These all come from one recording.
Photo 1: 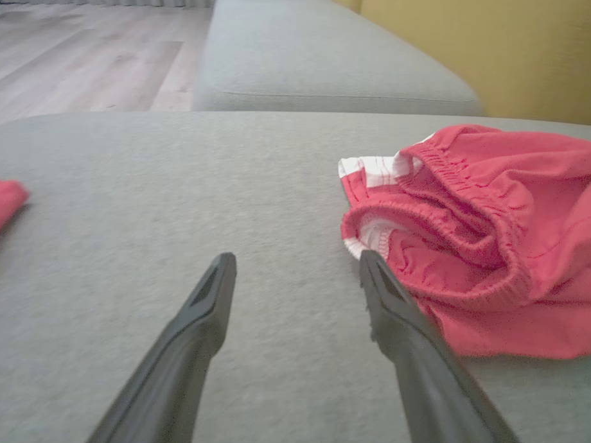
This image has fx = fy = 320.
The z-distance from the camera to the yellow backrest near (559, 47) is 51.3 centimetres.
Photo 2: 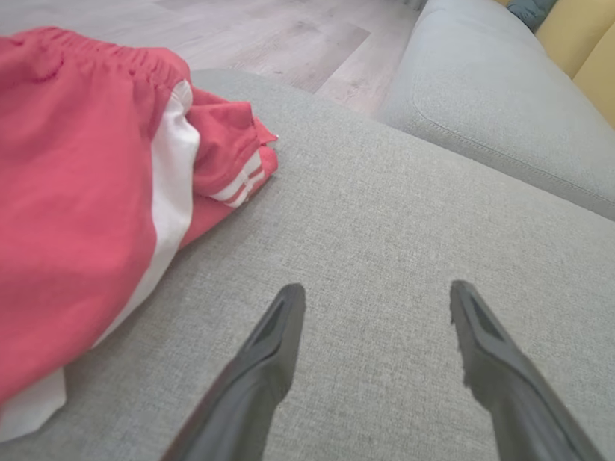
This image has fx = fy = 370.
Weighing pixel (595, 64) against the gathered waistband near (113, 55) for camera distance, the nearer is the gathered waistband near (113, 55).
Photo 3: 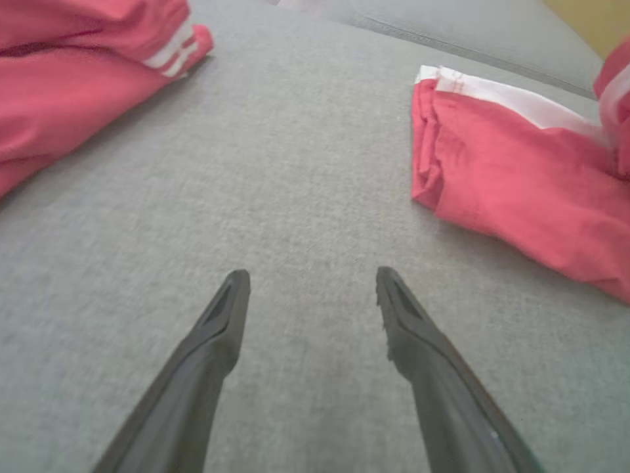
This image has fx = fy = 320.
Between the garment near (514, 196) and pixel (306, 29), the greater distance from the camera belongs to pixel (306, 29).
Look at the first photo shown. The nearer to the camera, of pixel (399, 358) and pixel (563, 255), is pixel (399, 358).
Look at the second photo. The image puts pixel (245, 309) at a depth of 18.8 centimetres.
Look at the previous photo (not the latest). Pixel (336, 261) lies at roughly 22.1 centimetres from the camera.
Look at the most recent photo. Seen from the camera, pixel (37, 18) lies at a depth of 14.1 centimetres.
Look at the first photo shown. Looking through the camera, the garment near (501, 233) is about 14.6 centimetres away.
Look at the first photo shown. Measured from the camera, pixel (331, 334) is 15.5 centimetres away.
